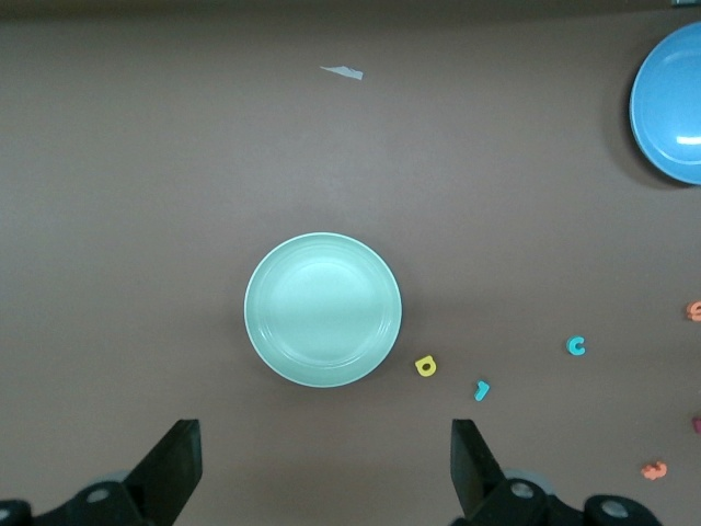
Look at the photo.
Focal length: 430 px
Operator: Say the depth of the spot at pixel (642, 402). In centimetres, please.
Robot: 57.4 cm or so.
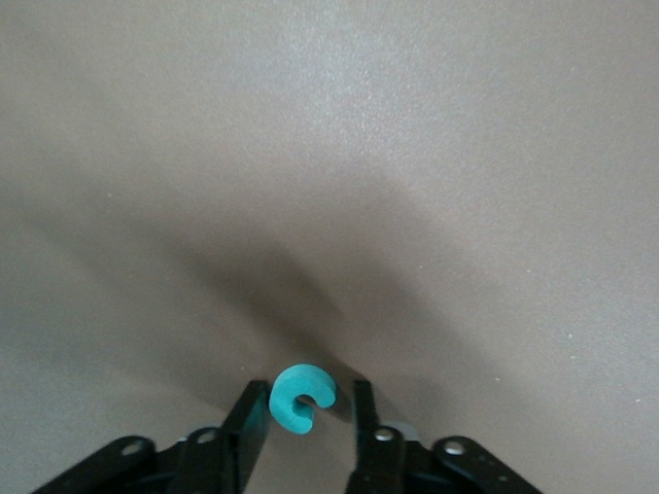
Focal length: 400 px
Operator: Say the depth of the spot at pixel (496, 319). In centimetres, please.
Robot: 14.8 cm or so.
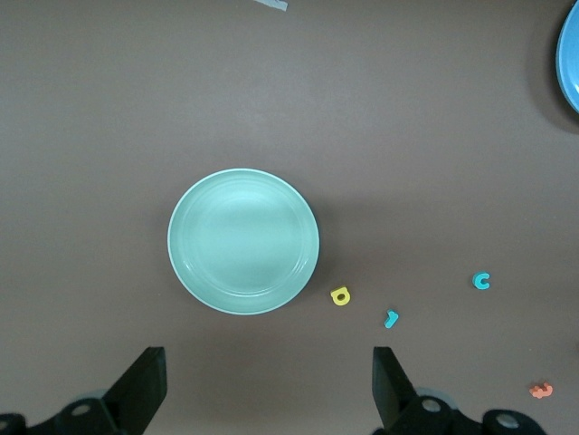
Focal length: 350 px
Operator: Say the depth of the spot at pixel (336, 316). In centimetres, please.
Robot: 50.9 cm or so.
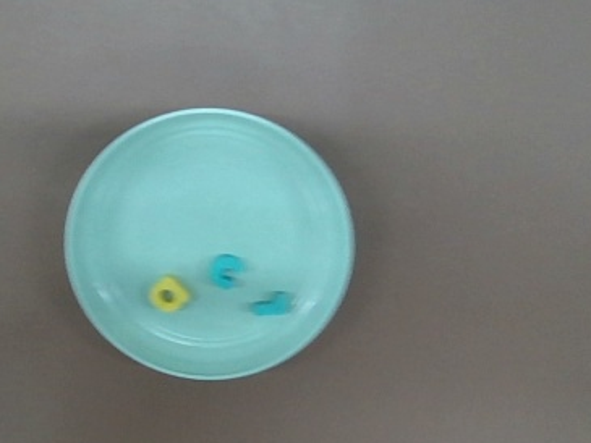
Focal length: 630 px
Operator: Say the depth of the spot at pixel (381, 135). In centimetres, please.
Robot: 45.4 cm or so.
